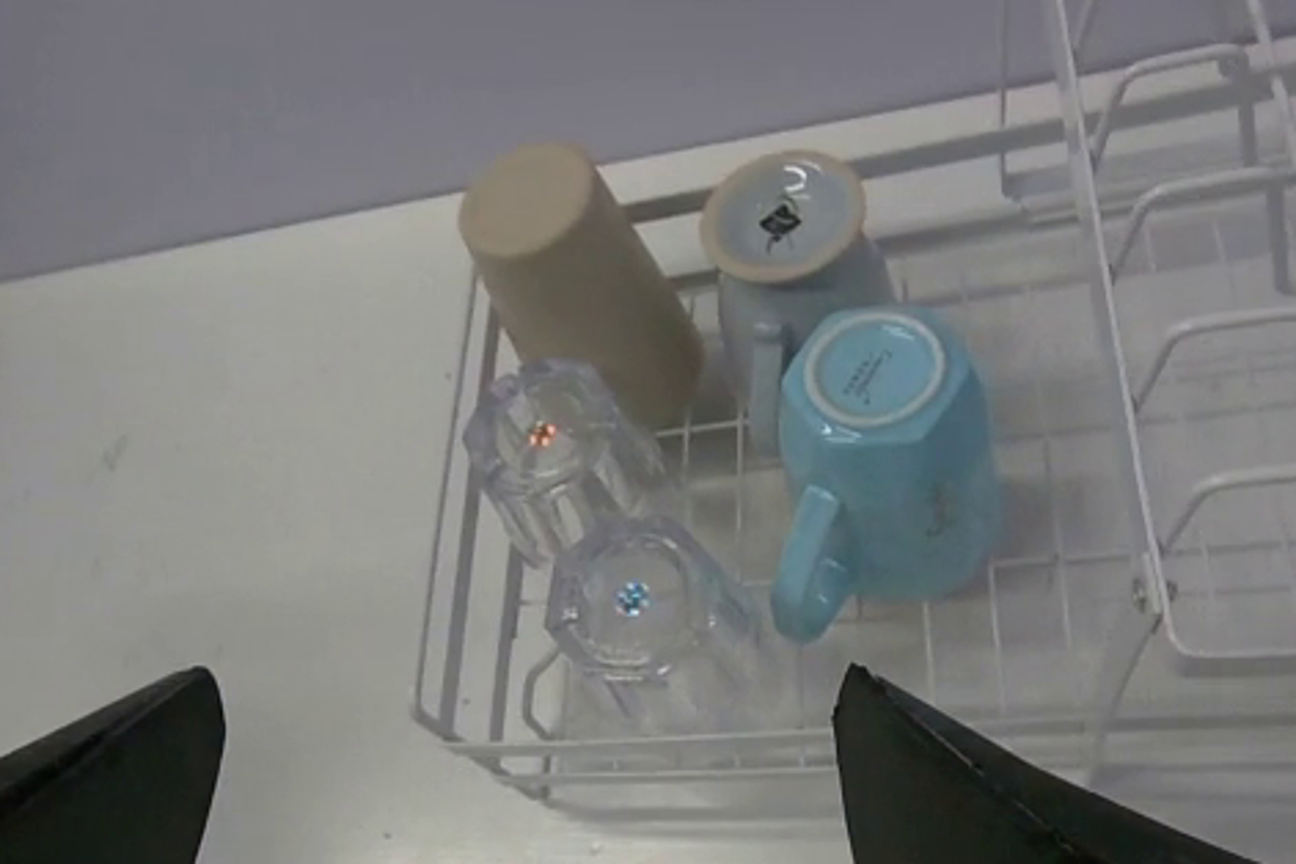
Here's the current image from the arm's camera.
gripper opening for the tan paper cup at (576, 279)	7 centimetres
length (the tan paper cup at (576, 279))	14 centimetres
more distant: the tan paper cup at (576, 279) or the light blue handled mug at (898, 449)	The tan paper cup
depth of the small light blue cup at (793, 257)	43 centimetres
